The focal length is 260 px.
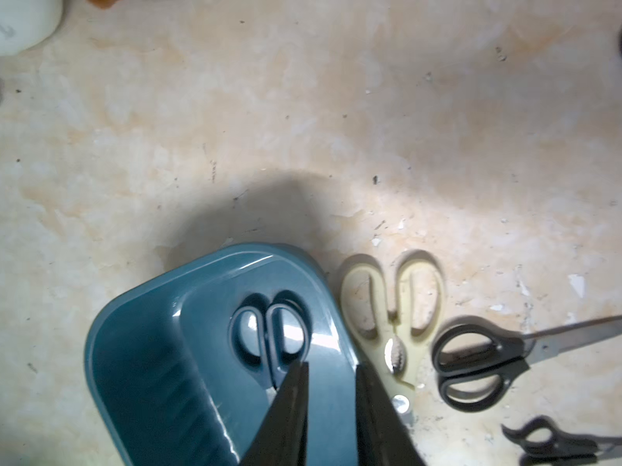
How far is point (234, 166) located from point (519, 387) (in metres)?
0.288

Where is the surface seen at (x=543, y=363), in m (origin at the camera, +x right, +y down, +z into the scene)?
(0.190, 0.099, 0.207)

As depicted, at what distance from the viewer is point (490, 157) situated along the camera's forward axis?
0.629 feet

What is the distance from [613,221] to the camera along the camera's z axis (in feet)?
0.619

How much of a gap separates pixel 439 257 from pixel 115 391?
0.796 feet

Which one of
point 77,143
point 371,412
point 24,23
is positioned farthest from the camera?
point 77,143

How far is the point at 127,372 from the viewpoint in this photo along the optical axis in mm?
185

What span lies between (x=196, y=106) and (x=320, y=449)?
11.29 inches

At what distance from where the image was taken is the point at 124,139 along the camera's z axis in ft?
0.710

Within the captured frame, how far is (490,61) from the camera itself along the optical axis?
0.603ft

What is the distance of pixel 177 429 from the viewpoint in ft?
0.673

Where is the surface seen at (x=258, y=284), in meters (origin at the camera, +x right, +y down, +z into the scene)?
(-0.042, 0.039, 0.215)

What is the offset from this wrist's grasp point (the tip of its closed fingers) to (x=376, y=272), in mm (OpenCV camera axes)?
(47, -21, 108)

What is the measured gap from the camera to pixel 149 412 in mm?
191

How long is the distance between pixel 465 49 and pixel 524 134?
0.073 m

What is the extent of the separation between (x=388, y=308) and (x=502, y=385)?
0.355ft

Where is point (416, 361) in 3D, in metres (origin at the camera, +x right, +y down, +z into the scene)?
(0.087, 0.098, 0.212)

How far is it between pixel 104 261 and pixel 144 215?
53 mm

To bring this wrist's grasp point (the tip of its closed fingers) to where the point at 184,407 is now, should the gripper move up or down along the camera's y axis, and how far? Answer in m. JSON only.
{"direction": "down", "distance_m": 0.080}

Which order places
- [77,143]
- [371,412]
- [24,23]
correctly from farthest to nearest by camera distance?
[77,143] > [24,23] > [371,412]

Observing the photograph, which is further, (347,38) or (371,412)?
(347,38)

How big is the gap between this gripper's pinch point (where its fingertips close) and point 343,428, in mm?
172

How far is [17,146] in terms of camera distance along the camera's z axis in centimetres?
22.6

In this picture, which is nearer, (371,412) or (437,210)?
(371,412)

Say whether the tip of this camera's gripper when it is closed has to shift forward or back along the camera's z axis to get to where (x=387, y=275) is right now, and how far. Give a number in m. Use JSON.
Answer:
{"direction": "forward", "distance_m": 0.114}

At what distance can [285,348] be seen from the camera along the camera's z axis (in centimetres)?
21.8

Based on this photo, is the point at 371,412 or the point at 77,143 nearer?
the point at 371,412
